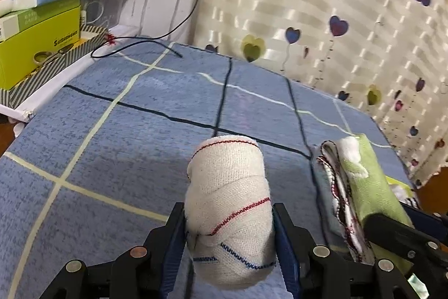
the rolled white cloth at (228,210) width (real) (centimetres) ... 4.2
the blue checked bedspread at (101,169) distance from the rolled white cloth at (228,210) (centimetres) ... 19.8
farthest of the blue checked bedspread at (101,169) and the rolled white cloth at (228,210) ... blue checked bedspread
